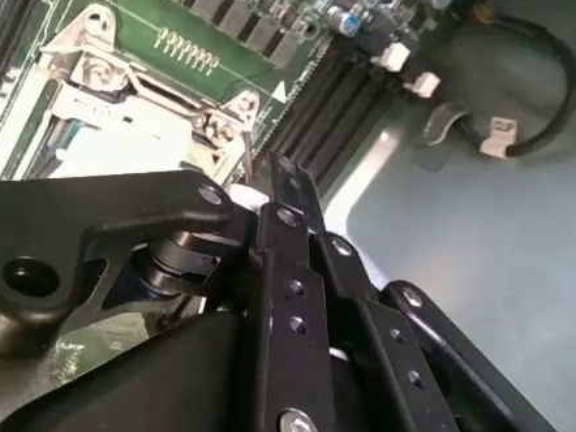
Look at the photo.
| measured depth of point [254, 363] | 72 mm |
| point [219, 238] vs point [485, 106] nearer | point [219, 238] |
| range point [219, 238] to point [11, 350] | 48 mm |
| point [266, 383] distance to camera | 68 mm |
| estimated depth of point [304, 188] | 144 mm |
